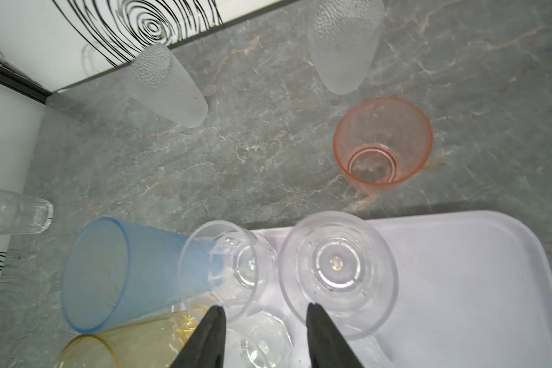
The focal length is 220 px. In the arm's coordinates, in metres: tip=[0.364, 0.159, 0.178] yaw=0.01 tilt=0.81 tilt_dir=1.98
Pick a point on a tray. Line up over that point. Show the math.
Tray: pixel (476, 326)
Spot straight below the gripper: (319, 278)
Error right in the picture ≈ 0.133 m
Error up in the picture ≈ -0.034 m
Picture right, in the arm's axes = (cos(yaw), sin(yaw)) = (cos(0.01), sin(0.01)) = (1.000, 0.010)
Picture up, in the arm's axes = (-sin(yaw), cos(yaw)) = (-0.010, 1.000)
Move = error right × picture right + error up × picture up = 0.133 × (1.000, 0.010) + (-0.034) × (-0.010, 1.000) = (0.133, -0.033) m
Goal = tip + move = (0.364, 0.159) + (0.133, -0.033) = (0.497, 0.126) m
Length of the move = √(0.133² + (-0.033)²) = 0.137 m
Lined up before the move (within 0.02 m)? 0.137 ≥ 0.02, so no
